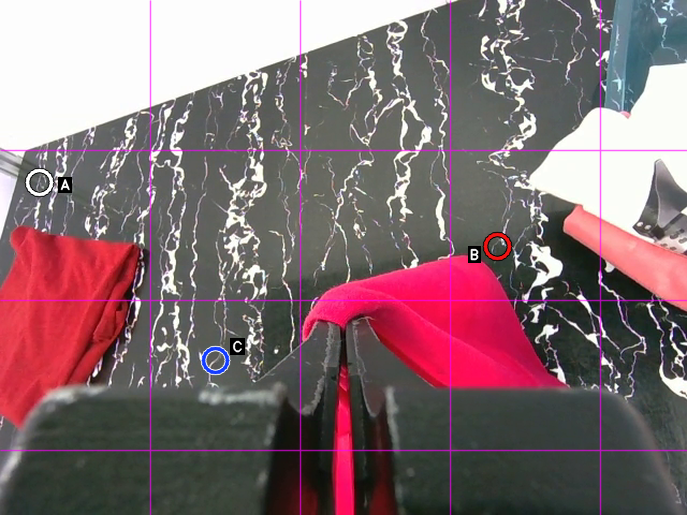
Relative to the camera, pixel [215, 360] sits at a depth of 483 mm.
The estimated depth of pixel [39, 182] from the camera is 734 mm.
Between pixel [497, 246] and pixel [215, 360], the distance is 332 mm.
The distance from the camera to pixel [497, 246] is 405 mm.
